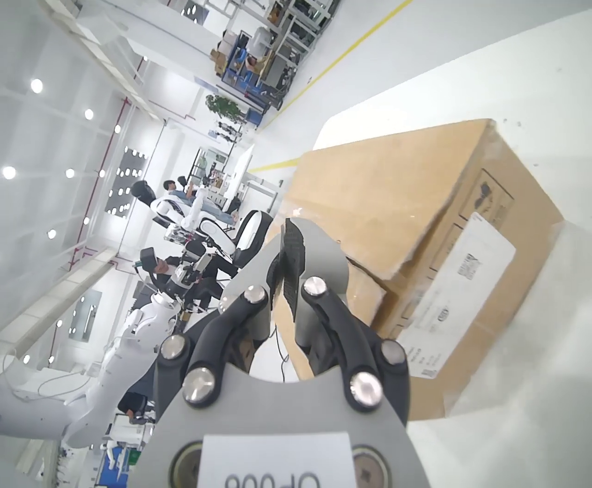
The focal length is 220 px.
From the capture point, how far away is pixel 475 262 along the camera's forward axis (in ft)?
0.498

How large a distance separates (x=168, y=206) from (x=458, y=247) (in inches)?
89.41

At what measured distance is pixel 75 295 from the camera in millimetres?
5714

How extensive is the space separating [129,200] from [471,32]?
797.3 centimetres

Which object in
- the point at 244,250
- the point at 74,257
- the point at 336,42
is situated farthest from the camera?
the point at 74,257

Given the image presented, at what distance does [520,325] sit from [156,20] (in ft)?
22.043

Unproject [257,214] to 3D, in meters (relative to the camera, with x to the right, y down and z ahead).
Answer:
(-0.346, -0.222, 2.401)

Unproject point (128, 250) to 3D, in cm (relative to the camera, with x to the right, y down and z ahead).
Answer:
(-499.0, 46.9, 676.3)

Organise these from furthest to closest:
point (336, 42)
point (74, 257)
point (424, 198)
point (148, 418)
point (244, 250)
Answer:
point (74, 257), point (148, 418), point (336, 42), point (244, 250), point (424, 198)

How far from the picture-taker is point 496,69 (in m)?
0.287

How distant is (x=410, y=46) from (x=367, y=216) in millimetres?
2075

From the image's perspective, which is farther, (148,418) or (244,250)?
(148,418)

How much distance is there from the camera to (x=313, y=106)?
9.728 feet

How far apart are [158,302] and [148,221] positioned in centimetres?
731.9

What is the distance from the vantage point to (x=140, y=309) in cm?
55.6

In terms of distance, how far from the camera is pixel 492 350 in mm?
198

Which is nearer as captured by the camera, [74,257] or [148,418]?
[148,418]

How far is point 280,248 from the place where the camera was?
116mm

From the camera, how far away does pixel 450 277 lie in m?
0.149

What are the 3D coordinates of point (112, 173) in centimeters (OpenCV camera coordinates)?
(-506.2, -177.6, 615.5)

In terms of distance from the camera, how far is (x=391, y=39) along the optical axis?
1.796 metres

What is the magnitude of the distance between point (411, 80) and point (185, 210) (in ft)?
6.926

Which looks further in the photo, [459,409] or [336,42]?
[336,42]
